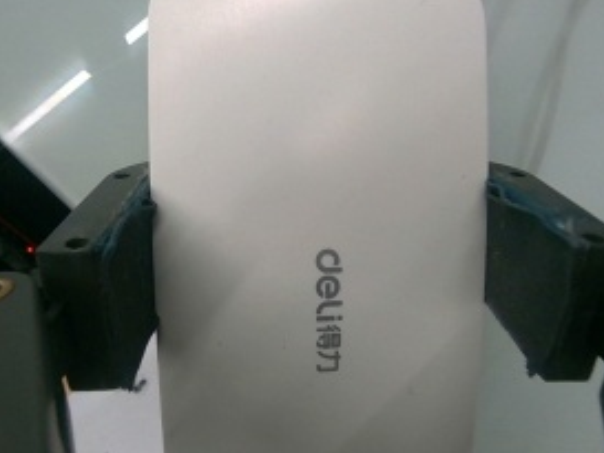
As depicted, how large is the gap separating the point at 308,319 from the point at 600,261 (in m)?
0.052

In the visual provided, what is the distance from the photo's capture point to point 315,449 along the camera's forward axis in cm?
10.1

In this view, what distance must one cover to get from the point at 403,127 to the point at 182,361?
6.5cm

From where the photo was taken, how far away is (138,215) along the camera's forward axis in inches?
3.44

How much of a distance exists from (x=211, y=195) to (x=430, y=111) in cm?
4.7

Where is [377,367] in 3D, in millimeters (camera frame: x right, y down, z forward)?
(16, 29, 100)

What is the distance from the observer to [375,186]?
0.097m

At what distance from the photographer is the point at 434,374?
0.332ft

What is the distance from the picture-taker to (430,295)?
10.0 cm

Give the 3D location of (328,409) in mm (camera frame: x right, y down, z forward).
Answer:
(6, 38, 100)

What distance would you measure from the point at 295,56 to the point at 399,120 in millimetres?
24

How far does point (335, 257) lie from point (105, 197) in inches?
1.82

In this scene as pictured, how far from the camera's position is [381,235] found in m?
0.098

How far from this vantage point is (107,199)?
90 millimetres

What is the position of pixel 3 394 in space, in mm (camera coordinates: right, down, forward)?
(-34, 19, 54)

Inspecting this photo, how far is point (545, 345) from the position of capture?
81mm

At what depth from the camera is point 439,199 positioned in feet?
0.324

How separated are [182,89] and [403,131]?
0.045 metres
